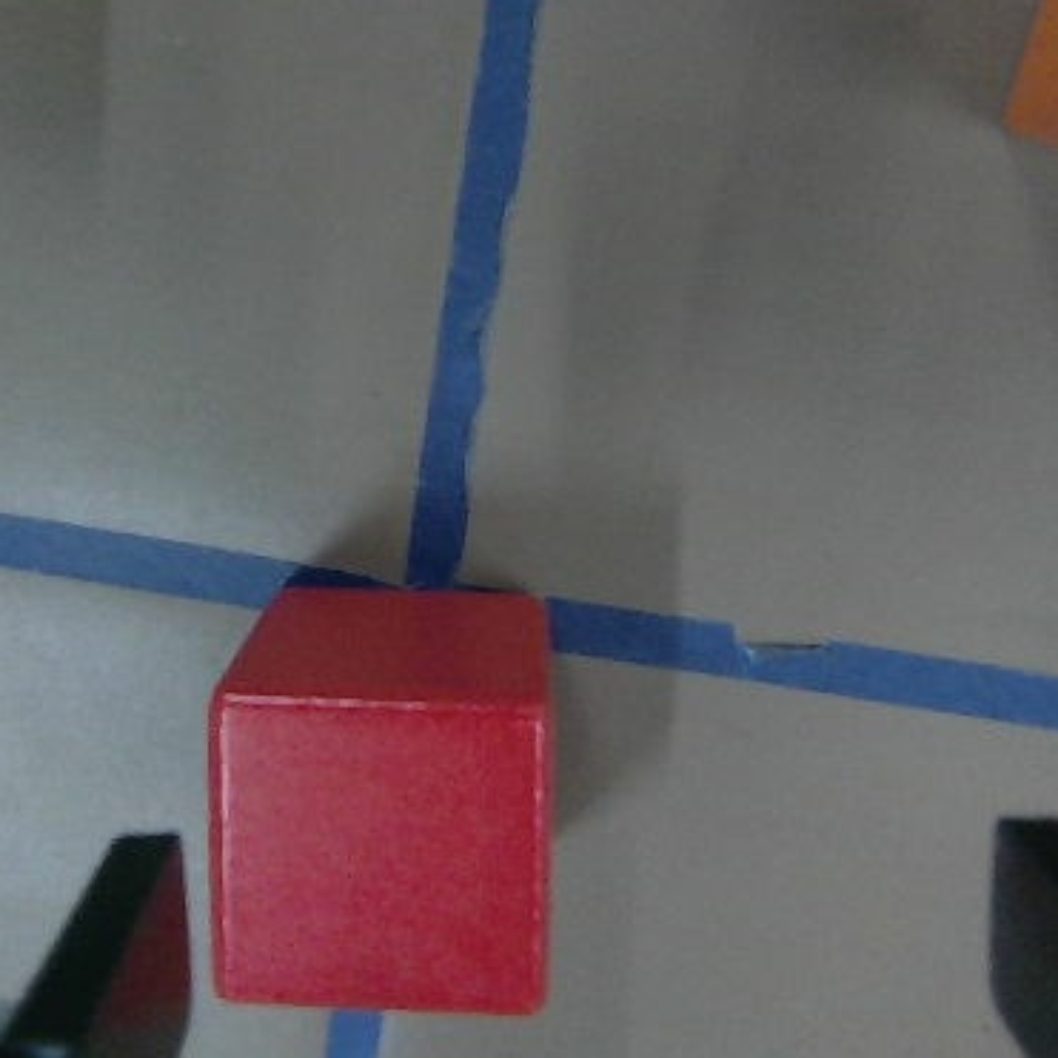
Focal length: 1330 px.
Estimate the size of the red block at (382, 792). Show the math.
Actual span ~ 6.5 cm
Edges: (382, 591), (382, 1008)
Span in pixels = 1008 - 591 = 417 px
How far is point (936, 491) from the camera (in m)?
0.23
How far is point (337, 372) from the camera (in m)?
0.23
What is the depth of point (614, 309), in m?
0.23
